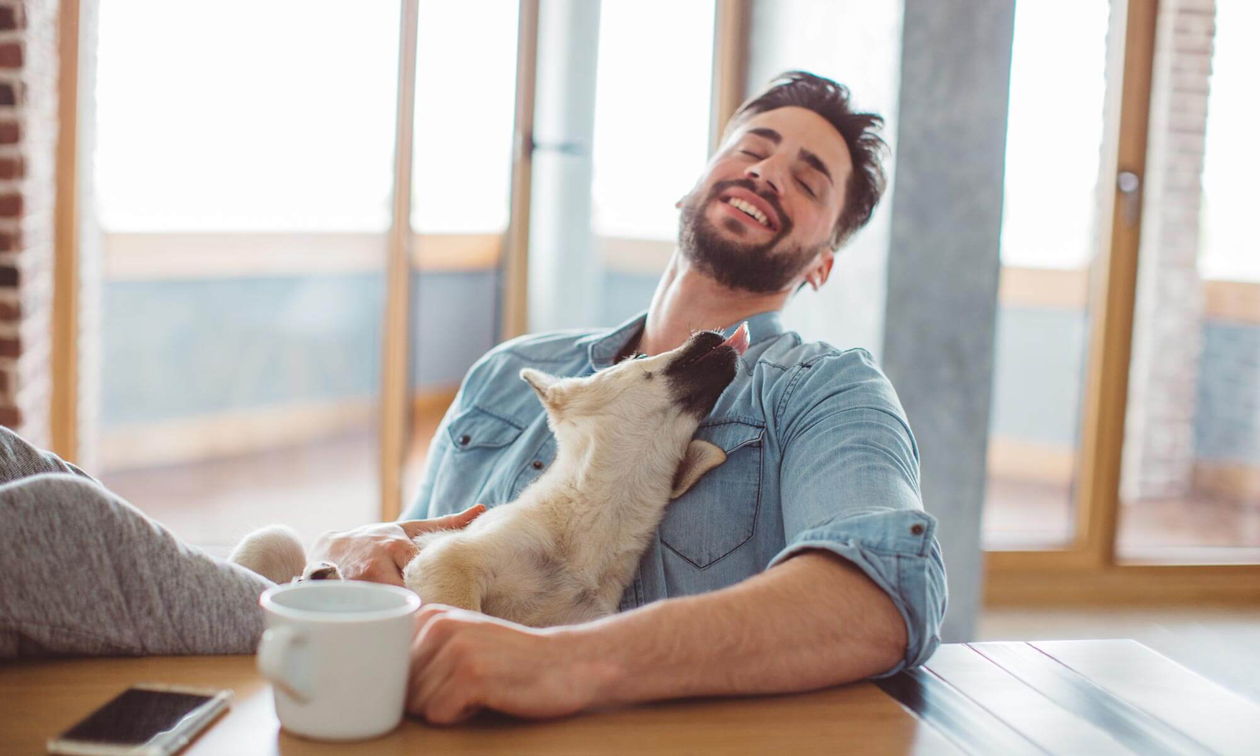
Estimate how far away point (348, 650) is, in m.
0.722
